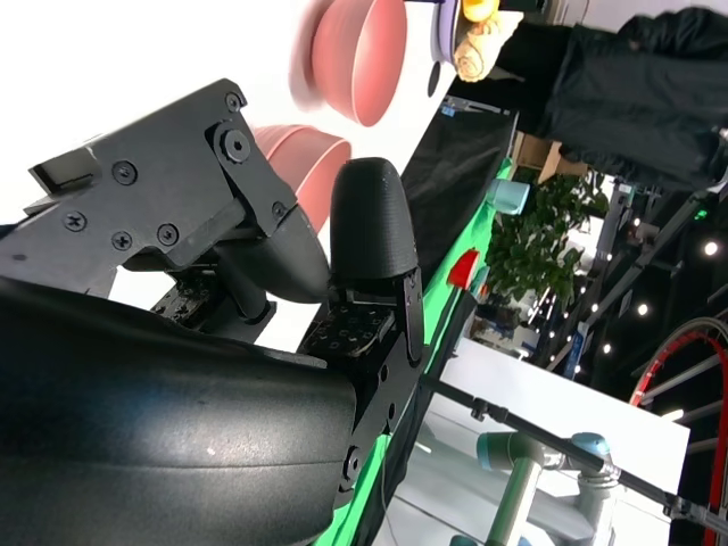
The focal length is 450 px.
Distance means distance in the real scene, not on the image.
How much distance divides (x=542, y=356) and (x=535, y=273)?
2047 millimetres

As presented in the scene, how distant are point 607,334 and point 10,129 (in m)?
5.289

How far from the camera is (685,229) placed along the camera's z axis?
4114 mm

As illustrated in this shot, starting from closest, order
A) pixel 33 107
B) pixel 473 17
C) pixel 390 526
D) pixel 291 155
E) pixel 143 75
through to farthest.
pixel 33 107, pixel 143 75, pixel 291 155, pixel 473 17, pixel 390 526

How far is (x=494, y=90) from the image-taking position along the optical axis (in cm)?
114.9

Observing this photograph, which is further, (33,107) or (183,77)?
(183,77)

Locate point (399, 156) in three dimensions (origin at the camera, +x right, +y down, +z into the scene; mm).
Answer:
(50, -184, 691)

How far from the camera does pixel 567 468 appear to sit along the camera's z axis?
1.522 metres

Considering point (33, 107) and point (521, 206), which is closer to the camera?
point (33, 107)

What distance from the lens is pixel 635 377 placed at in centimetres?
470.0

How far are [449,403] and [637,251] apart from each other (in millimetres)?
3569

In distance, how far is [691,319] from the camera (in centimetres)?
392.2

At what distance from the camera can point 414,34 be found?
1.895 feet

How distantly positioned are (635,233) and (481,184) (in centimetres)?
414.3

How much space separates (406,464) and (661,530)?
2.888ft

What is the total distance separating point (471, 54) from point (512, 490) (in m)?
1.112

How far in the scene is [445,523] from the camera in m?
1.700

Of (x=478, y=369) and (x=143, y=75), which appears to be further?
(x=478, y=369)

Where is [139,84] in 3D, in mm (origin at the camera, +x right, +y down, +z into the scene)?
(-136, -114, 265)

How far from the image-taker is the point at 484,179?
3.305 ft

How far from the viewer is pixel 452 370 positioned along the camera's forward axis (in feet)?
6.107

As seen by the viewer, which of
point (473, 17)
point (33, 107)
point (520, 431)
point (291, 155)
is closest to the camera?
point (33, 107)

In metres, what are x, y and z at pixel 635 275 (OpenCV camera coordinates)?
(2.671, -0.003, 4.432)
